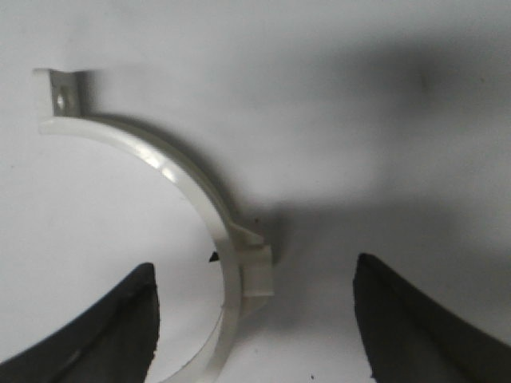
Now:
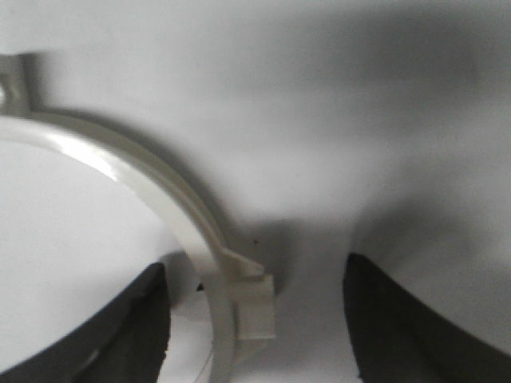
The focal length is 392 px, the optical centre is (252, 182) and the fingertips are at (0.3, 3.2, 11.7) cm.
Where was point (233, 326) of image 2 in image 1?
[240, 286]
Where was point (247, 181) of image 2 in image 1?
[251, 172]
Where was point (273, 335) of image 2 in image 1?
[272, 292]
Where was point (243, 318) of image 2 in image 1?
[248, 278]
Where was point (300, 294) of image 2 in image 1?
[294, 263]
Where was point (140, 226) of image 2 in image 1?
[166, 207]
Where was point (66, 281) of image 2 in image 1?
[102, 255]
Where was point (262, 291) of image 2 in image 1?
[262, 256]
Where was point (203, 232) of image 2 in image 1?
[218, 212]
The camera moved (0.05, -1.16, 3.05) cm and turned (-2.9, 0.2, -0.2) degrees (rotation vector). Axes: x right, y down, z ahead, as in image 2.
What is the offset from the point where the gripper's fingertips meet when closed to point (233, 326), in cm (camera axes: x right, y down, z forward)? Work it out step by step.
In image 1: (240, 286)
Lens distortion: small
Without the rotation = (240, 286) rotated by (2.9, -0.2, 0.2) degrees = (238, 265)
Disparity in y = 265 - 326 = -61 px
Pixels from centre = 265 - 182 = 83 px
Depth = (focal length * move down - pixels from centre * move ahead) / disparity = (392 * (-1.16) - 83 * 3.05) / (-61) = (-454.72 - 253.15) / (-61) = -707.87 / (-61) = 11.6 cm
Right of the camera = (x - centre x) * depth / focal length = (233 - 252) * 11.6 / 392 = -0.6 cm
Down from the camera = (y - centre y) * depth / focal length = (326 - 182) * 11.6 / 392 = 4.3 cm
From the fingertips = (right, down, depth) - fingertips = (-0.6, 4.3, 11.6) - (0.3, 3.2, 11.7) = (-0.9, 1.1, -0.1) cm
Would the fingertips close on that exact spot? yes
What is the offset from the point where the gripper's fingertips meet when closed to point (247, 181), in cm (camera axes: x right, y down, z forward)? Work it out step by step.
In image 1: (251, 172)
Lens distortion: small
Without the rotation = (251, 172) rotated by (2.9, -0.2, 0.2) degrees = (250, 152)
Disparity in y = 152 - 181 = -29 px
Pixels from centre = 152 - 182 = -30 px
Depth = (focal length * move down - pixels from centre * move ahead) / disparity = (392 * (-1.16) - (-30) * 3.05) / (-29) = (-454.72 - (-91.5)) / (-29) = -363.22 / (-29) = 12.5 cm
Right of the camera = (x - centre x) * depth / focal length = (247 - 252) * 12.5 / 392 = -0.2 cm
Down from the camera = (y - centre y) * depth / focal length = (181 - 182) * 12.5 / 392 = 0.0 cm
From the fingertips = (right, down, depth) - fingertips = (-0.2, 0.0, 12.5) - (0.3, 3.2, 11.7) = (-0.5, -3.2, 0.8) cm
Would the fingertips close on that exact spot? no
